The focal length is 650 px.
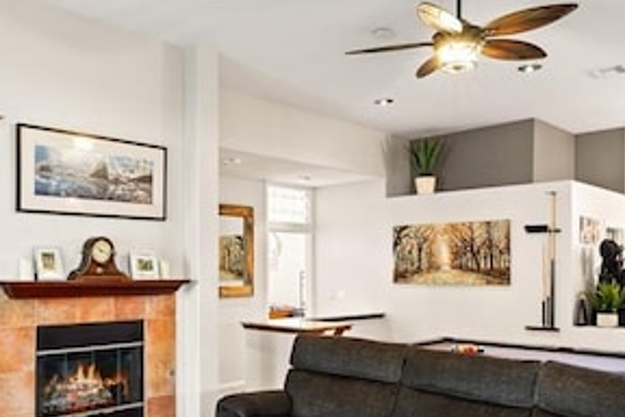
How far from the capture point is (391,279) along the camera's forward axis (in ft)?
26.7

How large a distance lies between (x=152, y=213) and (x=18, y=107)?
1228 millimetres

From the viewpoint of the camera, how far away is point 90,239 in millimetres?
4305

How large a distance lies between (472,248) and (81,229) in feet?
15.4

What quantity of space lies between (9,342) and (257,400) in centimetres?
159

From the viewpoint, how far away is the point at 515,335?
721 centimetres

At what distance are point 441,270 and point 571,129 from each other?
2.37m

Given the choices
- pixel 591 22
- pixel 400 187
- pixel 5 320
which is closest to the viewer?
pixel 5 320

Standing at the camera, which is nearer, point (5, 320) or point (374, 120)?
point (5, 320)

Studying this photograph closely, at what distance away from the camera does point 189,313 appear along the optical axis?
15.9 feet

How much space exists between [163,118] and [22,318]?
1884 millimetres

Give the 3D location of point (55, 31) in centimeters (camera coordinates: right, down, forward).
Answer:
(-174, -118, 428)

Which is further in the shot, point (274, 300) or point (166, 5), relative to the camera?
point (274, 300)

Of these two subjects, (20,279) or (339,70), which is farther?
(339,70)

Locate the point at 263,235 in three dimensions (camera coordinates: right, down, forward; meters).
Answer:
(-0.62, 0.34, 7.77)

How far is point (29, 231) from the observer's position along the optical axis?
158 inches

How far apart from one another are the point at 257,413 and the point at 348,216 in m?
4.98

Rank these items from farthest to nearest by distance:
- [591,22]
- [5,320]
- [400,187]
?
[400,187] → [591,22] → [5,320]

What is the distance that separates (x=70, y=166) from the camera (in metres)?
4.26

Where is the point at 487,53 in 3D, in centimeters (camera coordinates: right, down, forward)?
(97, -87, 402)

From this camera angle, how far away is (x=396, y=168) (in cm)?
853

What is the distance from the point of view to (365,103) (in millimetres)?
6864

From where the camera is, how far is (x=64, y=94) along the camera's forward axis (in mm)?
4313
